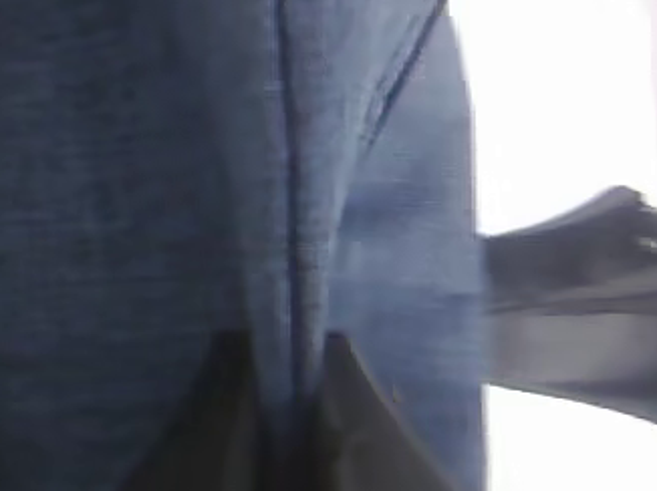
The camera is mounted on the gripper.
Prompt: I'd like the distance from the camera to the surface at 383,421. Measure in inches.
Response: 3.8

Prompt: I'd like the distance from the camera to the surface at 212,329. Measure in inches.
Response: 4.5

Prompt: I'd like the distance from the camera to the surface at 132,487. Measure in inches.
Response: 3.3

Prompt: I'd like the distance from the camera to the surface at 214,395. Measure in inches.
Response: 3.9

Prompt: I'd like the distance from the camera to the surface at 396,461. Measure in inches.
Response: 3.5

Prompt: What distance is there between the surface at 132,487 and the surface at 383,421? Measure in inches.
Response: 1.0

